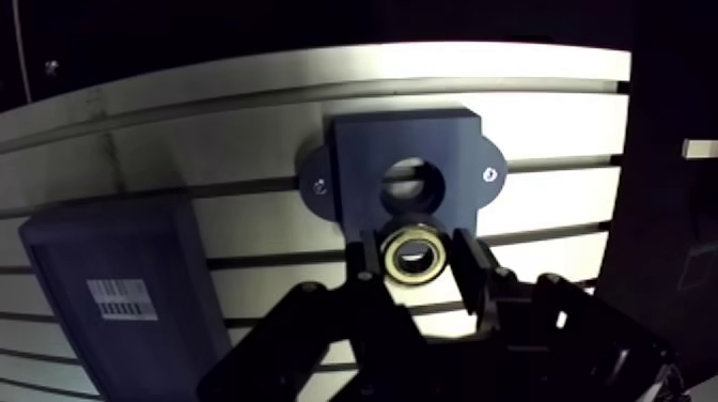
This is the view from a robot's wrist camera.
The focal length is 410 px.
**Question:** Distance of the round bore near <411, 184> from camera < 20 in?
**Answer:** Yes

**Question:** Find the depth of point <259, 215>. Use inches.
**Answer:** 9.5

**Question:** Work out how far point <610, 136> is from the camera's viewpoint. Use inches.
**Answer:** 8.8

**Question:** Distance, the round bore near <411, 184> to point <610, 136>, in inches?
**Answer:** 5.5

**Question:** Point <436, 262> and point <424, 202>: which one is nearer to the camera?
**Answer:** point <436, 262>

**Question:** i need the depth for point <269, 114>
Use inches.
**Answer:** 8.5

